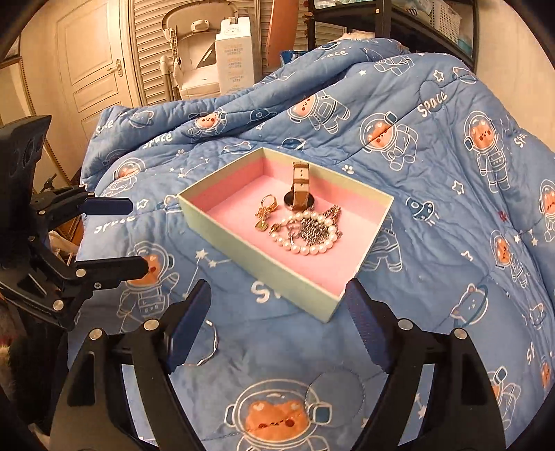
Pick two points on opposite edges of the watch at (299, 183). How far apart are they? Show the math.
Actual size ≈ 5.8 cm
Opposite edges: (299, 162), (299, 211)
Size in the image = 211 - 162 = 49 px
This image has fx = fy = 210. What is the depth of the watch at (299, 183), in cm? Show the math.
Depth = focal length × actual size / size in the image = 210 × 5.8 / 49 = 24.9 cm
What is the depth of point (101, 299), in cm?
16.8
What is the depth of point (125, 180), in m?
0.312
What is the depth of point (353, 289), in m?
0.103
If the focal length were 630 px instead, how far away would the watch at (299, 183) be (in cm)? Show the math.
Depth = focal length × actual size / size in the image = 630 × 5.8 / 49 = 74.6 cm
